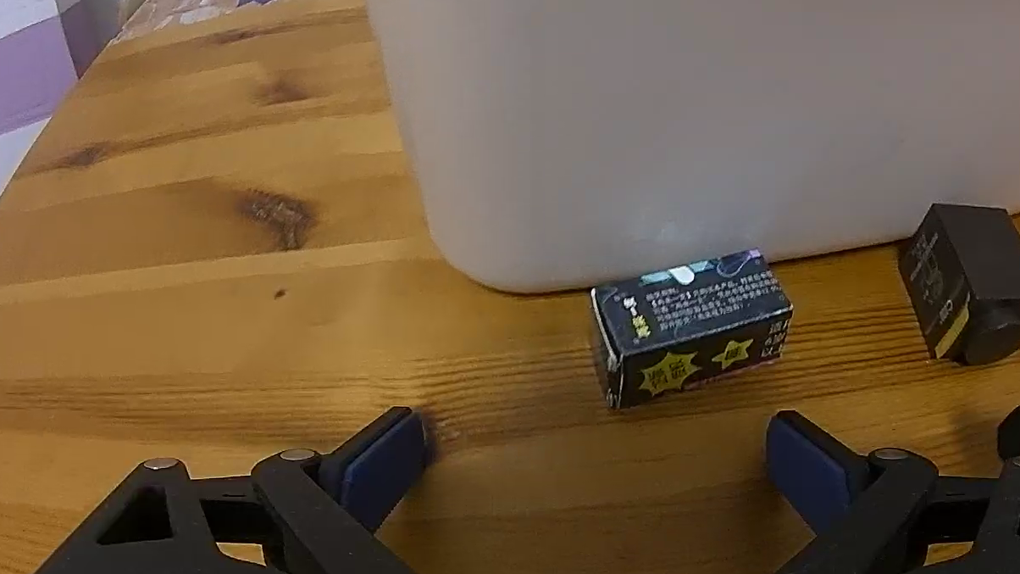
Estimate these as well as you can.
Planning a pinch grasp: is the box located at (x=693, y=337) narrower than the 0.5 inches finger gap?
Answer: No
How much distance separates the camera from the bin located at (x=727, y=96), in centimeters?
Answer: Roughly 13.2 centimeters
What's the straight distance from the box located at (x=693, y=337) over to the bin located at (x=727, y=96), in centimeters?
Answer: Roughly 6.0 centimeters
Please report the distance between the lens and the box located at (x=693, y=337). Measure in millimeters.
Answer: Roughly 156 millimeters
